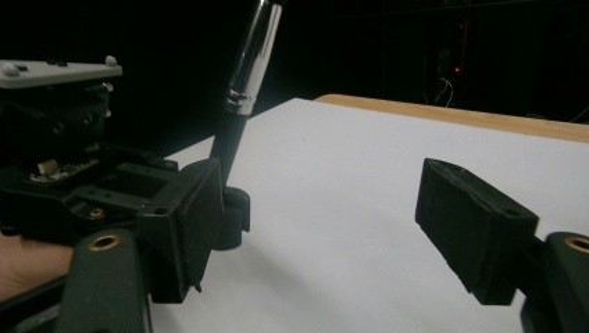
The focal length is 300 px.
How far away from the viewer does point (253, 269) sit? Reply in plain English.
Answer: Approximately 246 millimeters.
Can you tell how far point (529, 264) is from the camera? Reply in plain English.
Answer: The depth is 66 millimeters.
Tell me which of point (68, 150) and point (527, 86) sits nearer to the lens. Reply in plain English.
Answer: Point (68, 150) is nearer.
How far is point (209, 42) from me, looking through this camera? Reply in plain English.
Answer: About 1157 millimeters.
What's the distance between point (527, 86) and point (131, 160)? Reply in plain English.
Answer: About 1686 millimeters, straight-line.
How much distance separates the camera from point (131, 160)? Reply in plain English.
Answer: Estimated at 197 millimeters.
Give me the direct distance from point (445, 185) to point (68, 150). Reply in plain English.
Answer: It comes to 190 millimeters.
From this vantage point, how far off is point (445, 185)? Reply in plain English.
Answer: 89 millimeters, roughly.
